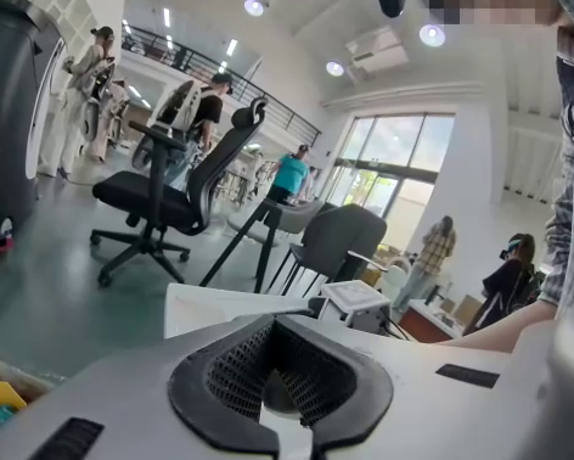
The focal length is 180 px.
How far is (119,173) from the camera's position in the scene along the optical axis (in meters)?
0.757

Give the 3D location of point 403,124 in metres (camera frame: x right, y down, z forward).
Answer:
(3.283, -2.893, 4.326)

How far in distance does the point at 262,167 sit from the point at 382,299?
4.572 m

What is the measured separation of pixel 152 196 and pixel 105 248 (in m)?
0.640

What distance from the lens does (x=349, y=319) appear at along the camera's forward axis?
17.5 centimetres

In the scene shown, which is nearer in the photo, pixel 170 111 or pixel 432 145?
pixel 170 111

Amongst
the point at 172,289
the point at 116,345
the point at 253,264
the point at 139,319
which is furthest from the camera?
the point at 253,264

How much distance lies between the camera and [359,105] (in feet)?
16.760

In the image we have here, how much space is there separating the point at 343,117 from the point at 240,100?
348.8 centimetres

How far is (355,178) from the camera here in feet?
17.125

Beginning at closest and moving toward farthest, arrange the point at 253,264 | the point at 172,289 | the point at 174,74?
1. the point at 172,289
2. the point at 253,264
3. the point at 174,74

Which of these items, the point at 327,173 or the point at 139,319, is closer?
the point at 139,319

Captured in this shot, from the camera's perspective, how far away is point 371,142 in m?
5.021

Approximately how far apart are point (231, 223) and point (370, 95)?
5.870 metres

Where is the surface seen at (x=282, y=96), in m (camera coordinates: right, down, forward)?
(-0.069, -4.347, 5.234)

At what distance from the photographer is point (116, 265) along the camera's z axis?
649 mm

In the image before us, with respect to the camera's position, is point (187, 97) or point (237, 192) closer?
point (187, 97)

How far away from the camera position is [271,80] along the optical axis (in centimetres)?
487.9

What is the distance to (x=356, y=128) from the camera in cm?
557.4

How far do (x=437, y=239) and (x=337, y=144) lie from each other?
476.0 centimetres

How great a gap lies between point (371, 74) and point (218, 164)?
648.8cm

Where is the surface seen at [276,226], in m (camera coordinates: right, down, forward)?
(-0.055, -0.016, 0.985)

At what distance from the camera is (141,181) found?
75.8 cm
